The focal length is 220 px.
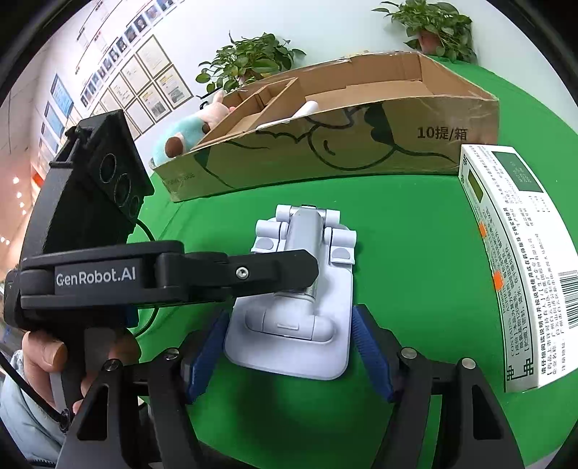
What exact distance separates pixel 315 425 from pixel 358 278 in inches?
3.68

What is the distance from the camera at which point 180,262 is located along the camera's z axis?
0.063 m

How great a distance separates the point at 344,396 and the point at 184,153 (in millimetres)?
265

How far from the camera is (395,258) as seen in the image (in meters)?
0.136

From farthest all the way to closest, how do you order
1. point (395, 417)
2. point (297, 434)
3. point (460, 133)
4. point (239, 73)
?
1. point (239, 73)
2. point (460, 133)
3. point (297, 434)
4. point (395, 417)

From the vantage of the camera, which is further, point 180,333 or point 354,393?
point 180,333

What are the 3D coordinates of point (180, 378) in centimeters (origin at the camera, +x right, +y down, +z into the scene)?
(-3.9, 4.5, 6.4)

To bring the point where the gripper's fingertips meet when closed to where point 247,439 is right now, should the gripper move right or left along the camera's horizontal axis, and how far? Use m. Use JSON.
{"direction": "left", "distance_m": 0.026}

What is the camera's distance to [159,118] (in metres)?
1.437

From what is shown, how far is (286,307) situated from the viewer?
111 mm

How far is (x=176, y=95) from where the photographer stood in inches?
48.82

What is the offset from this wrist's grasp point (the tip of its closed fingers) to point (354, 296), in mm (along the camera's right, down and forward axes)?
(39, -9, 2)

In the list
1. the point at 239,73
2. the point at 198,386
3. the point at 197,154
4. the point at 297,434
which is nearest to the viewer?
the point at 198,386

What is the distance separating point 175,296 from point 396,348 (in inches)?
3.26

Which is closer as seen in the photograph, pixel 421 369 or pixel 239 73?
pixel 421 369

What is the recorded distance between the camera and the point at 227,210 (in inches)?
9.03

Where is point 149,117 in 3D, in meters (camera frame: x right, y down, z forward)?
(-1.246, -1.195, 1.429)

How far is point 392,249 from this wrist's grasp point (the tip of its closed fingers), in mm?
79

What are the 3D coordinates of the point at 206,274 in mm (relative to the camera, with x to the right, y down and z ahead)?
(-27, 8, 70)

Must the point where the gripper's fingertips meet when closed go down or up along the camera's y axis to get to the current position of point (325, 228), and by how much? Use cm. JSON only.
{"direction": "up", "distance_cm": 5.1}

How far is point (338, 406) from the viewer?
0.097 metres

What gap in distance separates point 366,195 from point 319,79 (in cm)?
37.5

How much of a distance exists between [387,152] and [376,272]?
0.340 ft

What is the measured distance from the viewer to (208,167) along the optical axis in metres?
0.225

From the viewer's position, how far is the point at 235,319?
4.55 inches

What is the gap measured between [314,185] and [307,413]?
0.185 m

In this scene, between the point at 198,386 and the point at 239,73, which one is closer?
the point at 198,386
